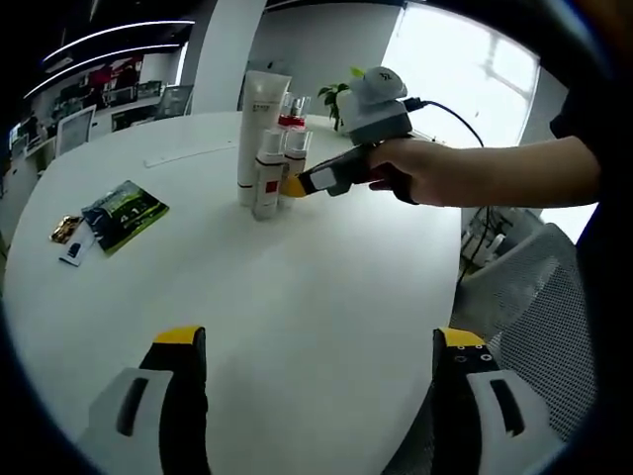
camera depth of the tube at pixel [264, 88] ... 7.6 inches
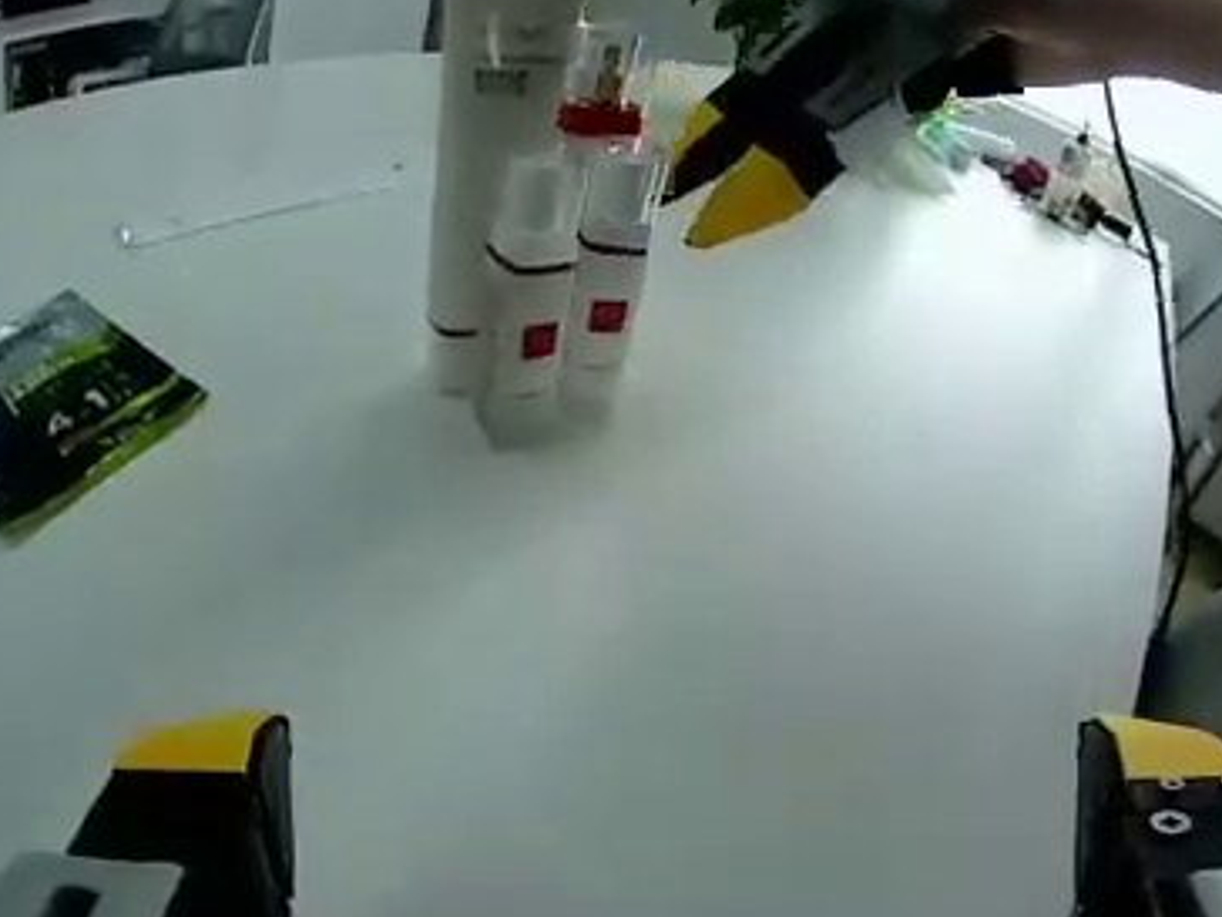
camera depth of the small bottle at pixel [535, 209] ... 9.4 inches
